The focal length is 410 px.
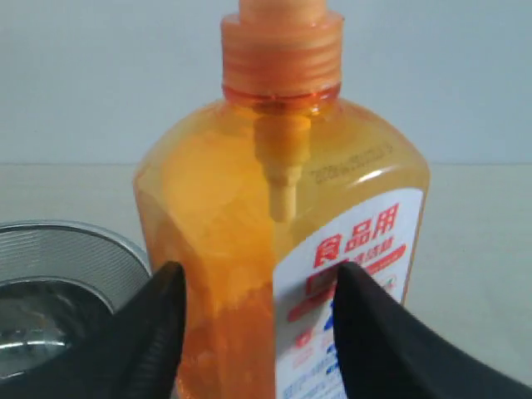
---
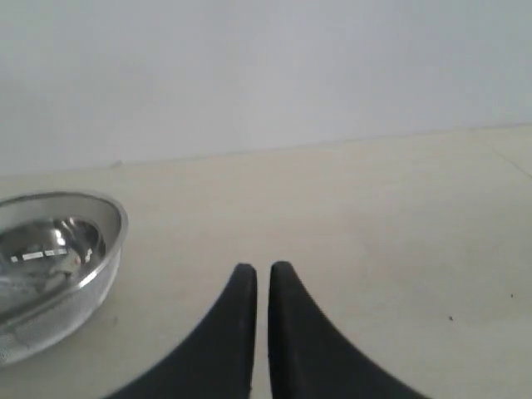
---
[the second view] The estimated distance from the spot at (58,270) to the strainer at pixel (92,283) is 3.5 inches.
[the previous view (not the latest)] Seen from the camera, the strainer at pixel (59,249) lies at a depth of 11.4 inches.
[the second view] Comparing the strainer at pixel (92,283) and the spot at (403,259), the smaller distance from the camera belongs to the strainer at pixel (92,283).
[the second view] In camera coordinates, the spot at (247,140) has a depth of 26.3 inches.
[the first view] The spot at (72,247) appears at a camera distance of 11.3 inches.
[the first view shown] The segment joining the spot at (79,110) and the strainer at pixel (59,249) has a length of 10.9 inches.
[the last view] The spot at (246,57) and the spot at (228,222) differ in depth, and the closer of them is the spot at (228,222).
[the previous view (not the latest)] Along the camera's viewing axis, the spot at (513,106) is 18.3 inches out.
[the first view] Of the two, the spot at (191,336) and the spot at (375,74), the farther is the spot at (375,74).
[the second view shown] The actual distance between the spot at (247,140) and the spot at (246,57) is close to 5.3 inches.
